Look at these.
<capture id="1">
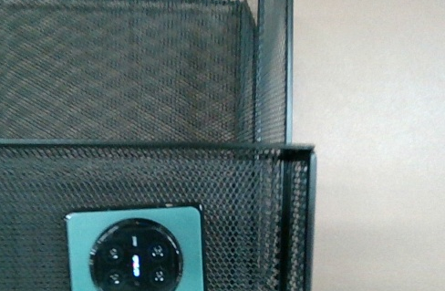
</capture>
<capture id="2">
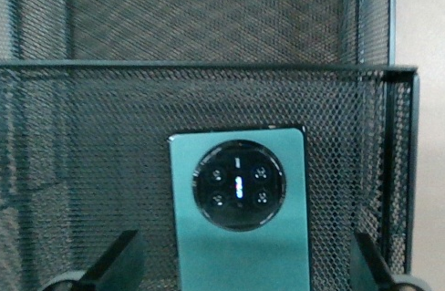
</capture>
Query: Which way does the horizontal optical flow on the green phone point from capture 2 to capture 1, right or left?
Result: left
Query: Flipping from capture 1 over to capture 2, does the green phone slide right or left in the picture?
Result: right
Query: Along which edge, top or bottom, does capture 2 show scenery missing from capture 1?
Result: bottom
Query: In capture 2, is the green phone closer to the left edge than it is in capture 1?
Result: no
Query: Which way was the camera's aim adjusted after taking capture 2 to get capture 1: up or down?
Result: up
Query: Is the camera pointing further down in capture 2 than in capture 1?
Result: yes
